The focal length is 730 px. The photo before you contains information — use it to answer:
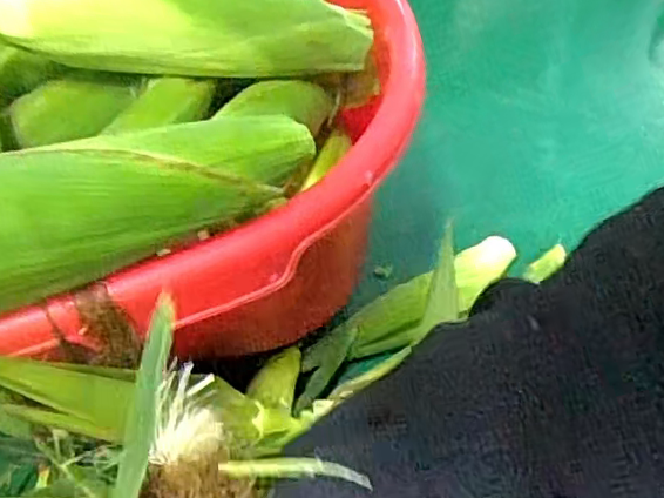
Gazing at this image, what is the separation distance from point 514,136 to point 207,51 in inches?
17.69

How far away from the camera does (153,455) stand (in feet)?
1.18

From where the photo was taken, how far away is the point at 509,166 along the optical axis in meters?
0.77

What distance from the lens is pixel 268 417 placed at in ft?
1.41

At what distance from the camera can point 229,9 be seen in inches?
16.44

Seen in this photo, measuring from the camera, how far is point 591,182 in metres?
0.78

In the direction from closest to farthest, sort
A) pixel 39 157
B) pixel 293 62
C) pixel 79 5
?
pixel 39 157 → pixel 79 5 → pixel 293 62

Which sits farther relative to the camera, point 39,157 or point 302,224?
point 302,224

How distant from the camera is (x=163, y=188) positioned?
0.30 m

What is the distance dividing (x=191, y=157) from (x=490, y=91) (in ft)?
1.79

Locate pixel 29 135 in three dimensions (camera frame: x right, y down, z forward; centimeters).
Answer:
(-18.2, -6.8, 42.9)

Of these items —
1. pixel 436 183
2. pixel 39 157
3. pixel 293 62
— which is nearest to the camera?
pixel 39 157

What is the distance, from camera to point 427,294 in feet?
1.86

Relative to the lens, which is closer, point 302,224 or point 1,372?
point 1,372

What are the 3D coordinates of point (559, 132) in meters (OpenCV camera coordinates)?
(0.244, -0.126, 0.791)

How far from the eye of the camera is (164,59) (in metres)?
0.42

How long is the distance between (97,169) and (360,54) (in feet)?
0.67

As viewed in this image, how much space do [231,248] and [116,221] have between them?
0.06 m

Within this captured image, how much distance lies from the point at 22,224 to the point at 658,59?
77.9 cm

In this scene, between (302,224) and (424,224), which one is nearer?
(302,224)

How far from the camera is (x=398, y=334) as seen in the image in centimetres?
55.5

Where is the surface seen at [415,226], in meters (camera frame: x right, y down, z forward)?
(0.085, -0.023, 0.744)
